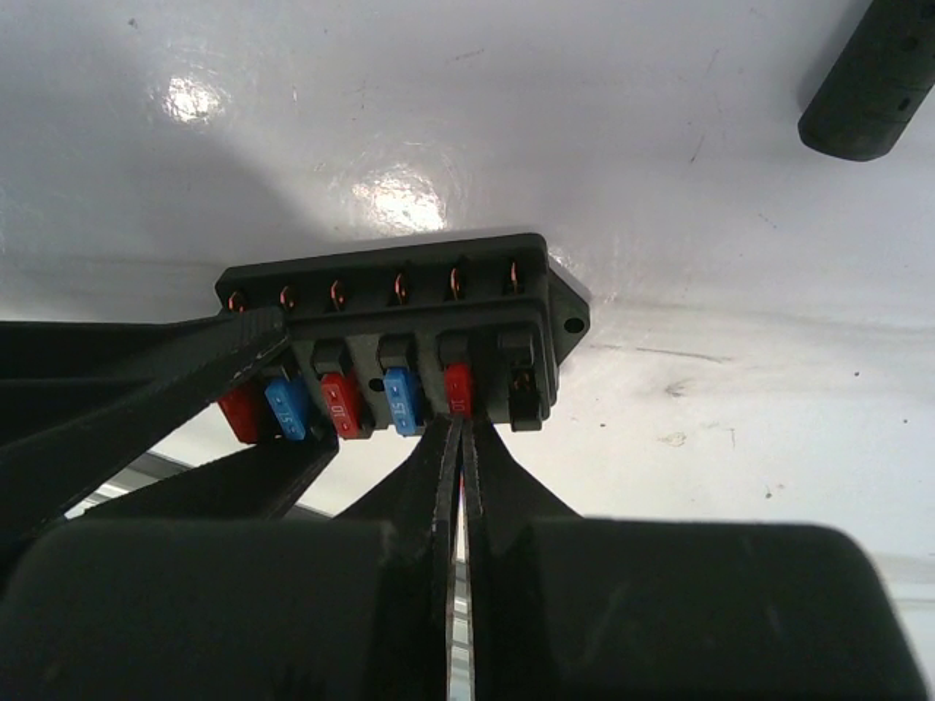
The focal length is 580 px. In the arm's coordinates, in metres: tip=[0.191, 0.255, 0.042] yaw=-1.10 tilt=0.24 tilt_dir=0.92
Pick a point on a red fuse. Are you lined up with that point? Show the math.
Red fuse: pixel (339, 390)
Going straight down, the gripper lands at: (465, 341)
Error right in the image ≈ -0.028 m
Error up in the image ≈ 0.010 m (as if seen from straight overhead; perspective puts the point's pixel below the landing spot)
Image right, in the arm's axes = (cos(yaw), sin(yaw)) = (cos(-1.10), sin(-1.10)) = (0.454, -0.891)
Image up, in the arm's axes = (-sin(yaw), cos(yaw)) = (0.891, 0.454)
Move = error right * image right + error up * image up = -0.028 * (0.454, -0.891) + 0.010 * (0.891, 0.454) = (-0.004, 0.029) m
Target = tip + move = (0.191, 0.255) + (-0.004, 0.029) = (0.187, 0.284) m
Length of the move = sqrt((-0.004)^2 + 0.029^2) = 0.029 m
Lined up (within 0.02 m)? 0.029 >= 0.02, so no
